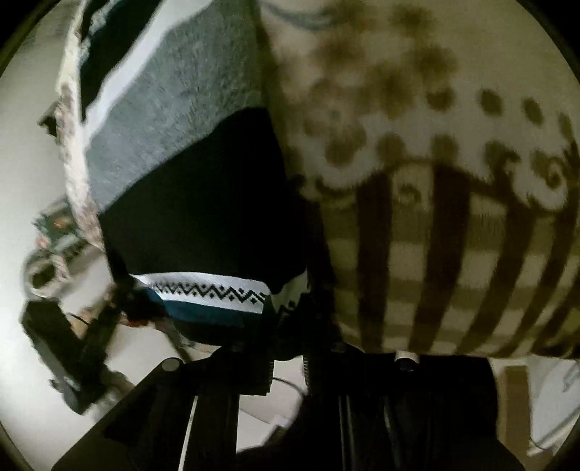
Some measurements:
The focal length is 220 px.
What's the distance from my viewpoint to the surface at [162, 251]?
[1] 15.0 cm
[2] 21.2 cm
1
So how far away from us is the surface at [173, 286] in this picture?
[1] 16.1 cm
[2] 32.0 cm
1
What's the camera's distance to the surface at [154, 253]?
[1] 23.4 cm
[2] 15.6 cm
2
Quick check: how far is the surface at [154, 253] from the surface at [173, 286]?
3.1 cm
